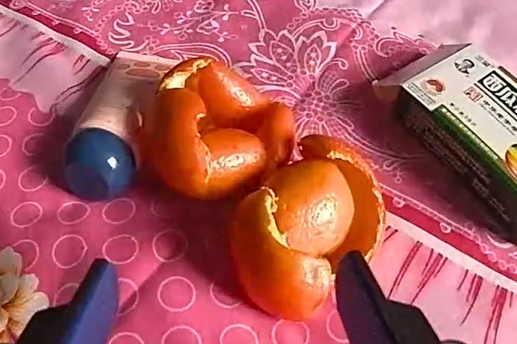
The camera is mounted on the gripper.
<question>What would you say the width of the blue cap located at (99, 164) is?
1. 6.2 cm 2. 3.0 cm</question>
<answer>2</answer>
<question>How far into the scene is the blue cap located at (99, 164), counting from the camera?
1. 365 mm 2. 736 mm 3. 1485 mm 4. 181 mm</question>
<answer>4</answer>
